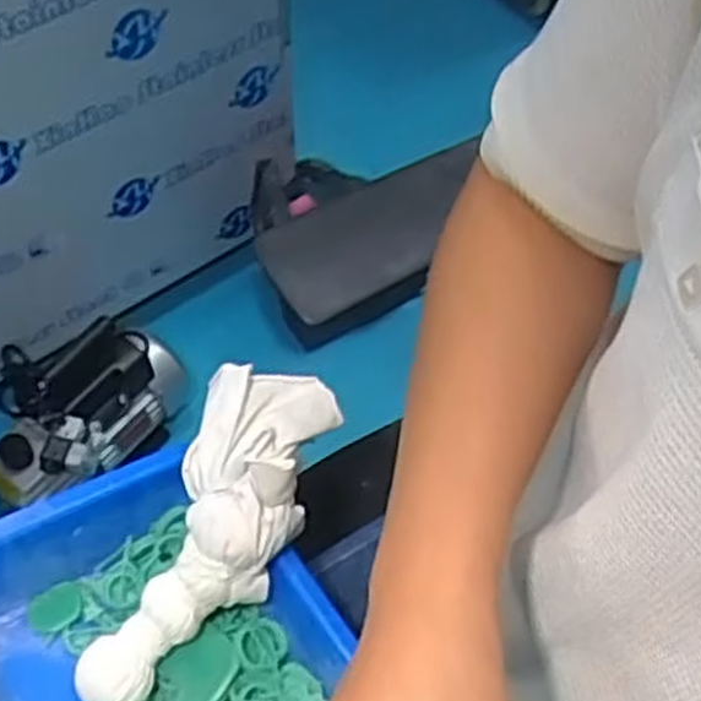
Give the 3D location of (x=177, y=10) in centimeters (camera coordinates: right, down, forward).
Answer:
(-17.9, -34.9, 100.7)

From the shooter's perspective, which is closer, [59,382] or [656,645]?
[656,645]

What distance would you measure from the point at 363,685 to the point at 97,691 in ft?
0.771

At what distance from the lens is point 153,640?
482mm

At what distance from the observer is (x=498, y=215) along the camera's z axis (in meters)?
0.403

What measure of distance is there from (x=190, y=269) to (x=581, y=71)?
1.026 metres

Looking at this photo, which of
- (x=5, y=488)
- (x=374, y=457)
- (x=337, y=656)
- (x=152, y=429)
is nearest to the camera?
(x=337, y=656)

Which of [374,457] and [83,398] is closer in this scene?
[374,457]

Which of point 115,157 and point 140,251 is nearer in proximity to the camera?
point 115,157

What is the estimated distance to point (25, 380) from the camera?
1.193 metres

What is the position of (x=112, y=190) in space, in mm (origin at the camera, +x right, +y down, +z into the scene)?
(-278, -186, 1128)

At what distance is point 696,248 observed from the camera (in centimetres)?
24.9

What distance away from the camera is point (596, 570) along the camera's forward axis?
0.324m

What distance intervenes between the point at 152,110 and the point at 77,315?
0.978 ft

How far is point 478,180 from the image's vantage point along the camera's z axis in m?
0.415

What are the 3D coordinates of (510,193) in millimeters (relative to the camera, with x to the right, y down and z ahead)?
(66, -65, 407)

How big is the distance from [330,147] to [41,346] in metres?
0.472

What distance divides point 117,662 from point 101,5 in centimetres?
69.2

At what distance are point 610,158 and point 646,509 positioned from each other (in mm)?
121

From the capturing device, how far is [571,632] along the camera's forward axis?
355 millimetres

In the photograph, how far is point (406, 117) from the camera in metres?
1.479

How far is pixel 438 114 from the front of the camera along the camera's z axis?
154.4cm

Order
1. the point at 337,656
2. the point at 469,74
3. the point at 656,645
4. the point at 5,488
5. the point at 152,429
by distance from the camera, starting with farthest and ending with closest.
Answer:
the point at 469,74
the point at 152,429
the point at 5,488
the point at 337,656
the point at 656,645
